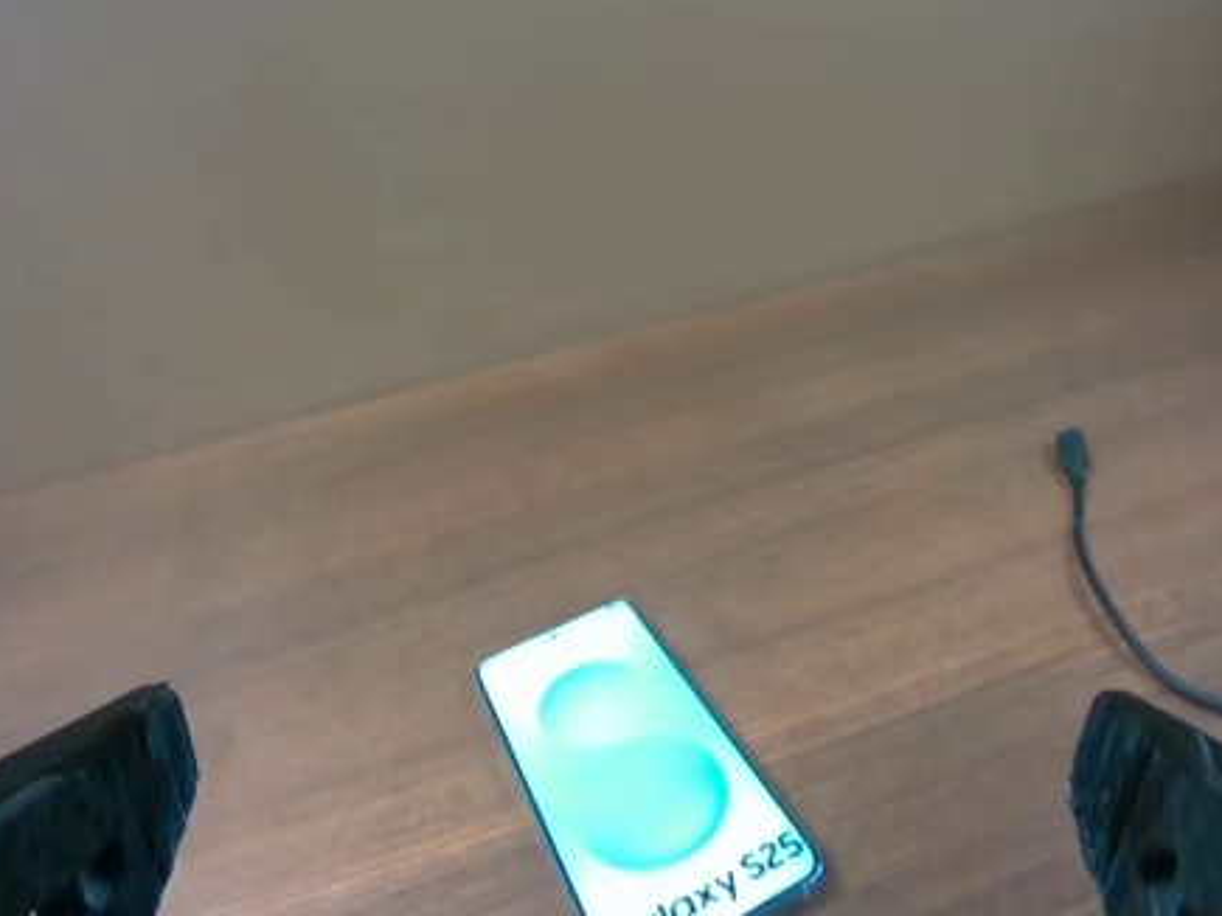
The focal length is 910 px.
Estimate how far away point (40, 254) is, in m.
0.525
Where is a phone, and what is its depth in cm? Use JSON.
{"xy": [675, 833], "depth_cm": 27.9}
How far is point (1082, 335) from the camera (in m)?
0.533
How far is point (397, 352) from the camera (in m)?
0.610
